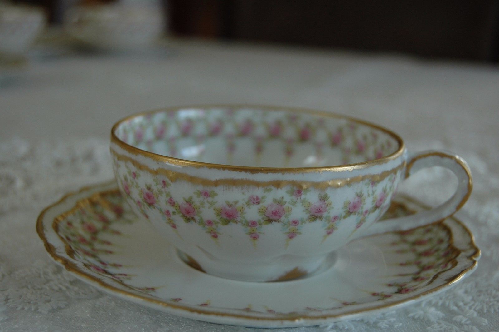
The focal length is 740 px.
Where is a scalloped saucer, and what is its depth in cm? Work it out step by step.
Location: (231, 302)
Edge pixels: (48, 251), (470, 272)
Apparent size = sqrt((470 - 48)**2 + (272 - 251)**2) = 423 px
Actual size ~ 13.7 cm
Depth = focal length * actual size / apparent size = 740 * 13.7 / 423 = 24.0 cm
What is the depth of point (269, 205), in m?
0.22
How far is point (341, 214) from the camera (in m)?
0.23
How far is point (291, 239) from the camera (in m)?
0.23
